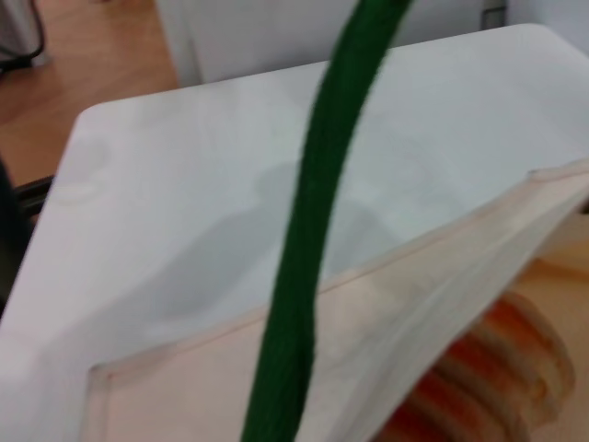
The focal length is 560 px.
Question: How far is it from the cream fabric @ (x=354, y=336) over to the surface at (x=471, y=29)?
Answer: 54.2cm

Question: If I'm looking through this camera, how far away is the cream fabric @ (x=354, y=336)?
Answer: 37.5cm

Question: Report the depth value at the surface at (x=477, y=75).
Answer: 61.4cm

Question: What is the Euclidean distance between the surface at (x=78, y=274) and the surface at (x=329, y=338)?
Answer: 22.0cm

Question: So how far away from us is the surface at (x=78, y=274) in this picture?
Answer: 45.9cm

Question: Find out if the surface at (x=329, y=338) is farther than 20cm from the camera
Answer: yes

